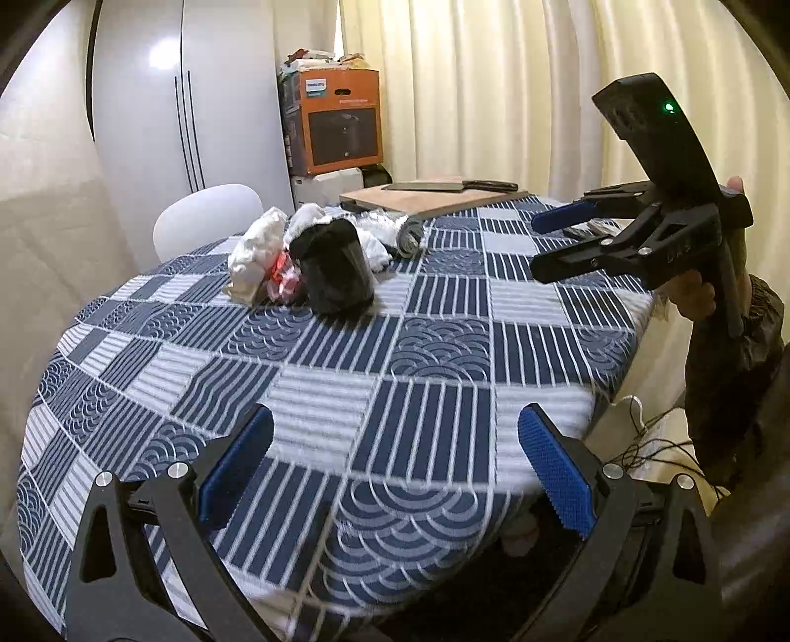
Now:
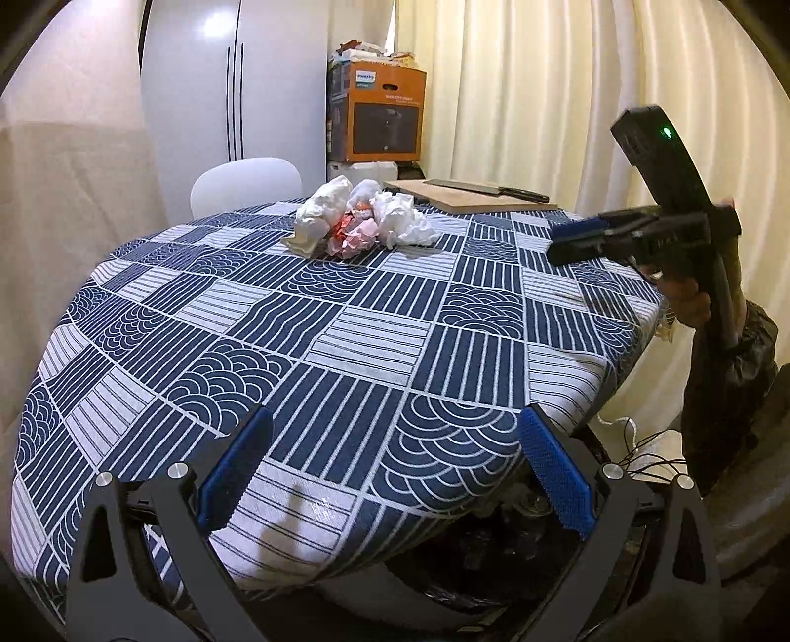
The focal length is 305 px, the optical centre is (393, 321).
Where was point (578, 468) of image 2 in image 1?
on the gripper
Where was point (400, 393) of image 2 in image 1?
[338, 479]
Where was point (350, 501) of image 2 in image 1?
[290, 604]
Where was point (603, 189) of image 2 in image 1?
[575, 168]
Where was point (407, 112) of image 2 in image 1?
[364, 115]
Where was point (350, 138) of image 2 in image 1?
[309, 150]
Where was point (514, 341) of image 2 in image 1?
[478, 388]
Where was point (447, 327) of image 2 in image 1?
[396, 381]
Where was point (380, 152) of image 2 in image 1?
[342, 160]
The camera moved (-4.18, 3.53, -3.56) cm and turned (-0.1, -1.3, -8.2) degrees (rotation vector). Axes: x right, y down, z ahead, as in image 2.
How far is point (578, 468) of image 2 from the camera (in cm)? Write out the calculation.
Same point in image 1: it moves with the camera, so can't triangulate
Depth: about 7.0 cm
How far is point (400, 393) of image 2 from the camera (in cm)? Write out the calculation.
Same point in image 1: (338, 479)
Lens distortion: too large to triangulate
Depth: about 18.2 cm
